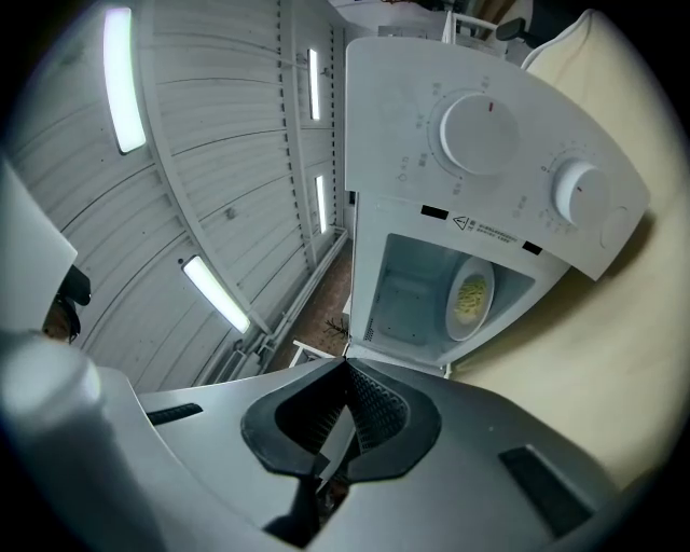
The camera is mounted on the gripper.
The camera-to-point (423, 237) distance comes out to 12.6cm.
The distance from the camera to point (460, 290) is 23.7cm.
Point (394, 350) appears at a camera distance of 32.3cm.
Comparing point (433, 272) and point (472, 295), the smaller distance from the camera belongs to point (472, 295).
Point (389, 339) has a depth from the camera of 34.3cm.
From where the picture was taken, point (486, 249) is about 11.6cm away.
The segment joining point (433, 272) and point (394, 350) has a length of 24.8cm.
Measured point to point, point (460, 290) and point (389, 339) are 18.4cm apart.
